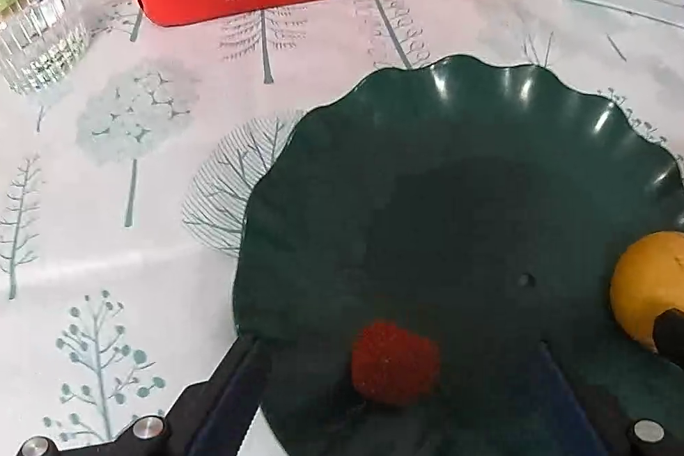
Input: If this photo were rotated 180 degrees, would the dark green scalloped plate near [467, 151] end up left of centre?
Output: yes
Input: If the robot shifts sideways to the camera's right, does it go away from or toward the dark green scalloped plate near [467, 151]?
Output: toward
